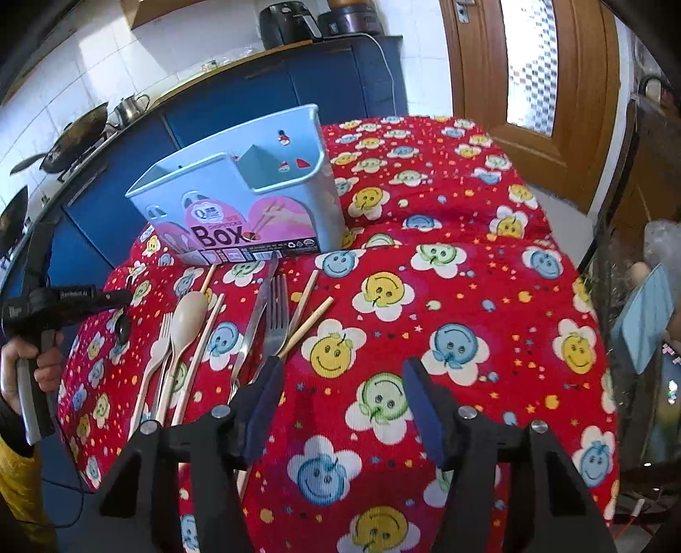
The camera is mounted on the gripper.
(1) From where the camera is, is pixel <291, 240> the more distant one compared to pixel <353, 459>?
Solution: yes
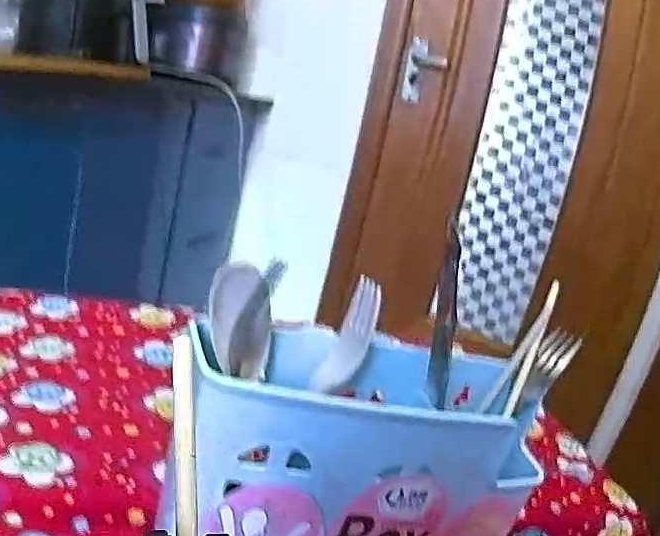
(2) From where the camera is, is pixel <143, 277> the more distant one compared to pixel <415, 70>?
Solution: no
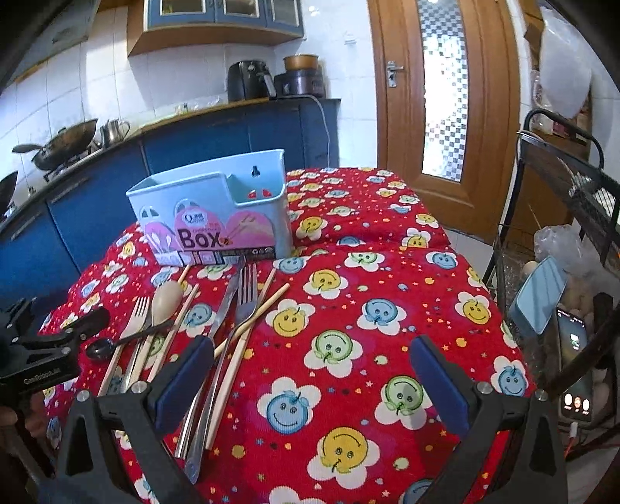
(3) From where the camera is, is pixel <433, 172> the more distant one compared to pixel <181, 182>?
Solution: yes
